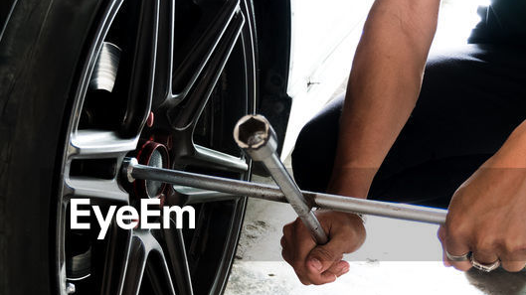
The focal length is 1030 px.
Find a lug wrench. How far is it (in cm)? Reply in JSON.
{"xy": [284, 183], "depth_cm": 89.7}
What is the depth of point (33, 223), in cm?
87.6
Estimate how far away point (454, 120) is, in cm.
133.3
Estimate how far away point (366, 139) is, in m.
1.219
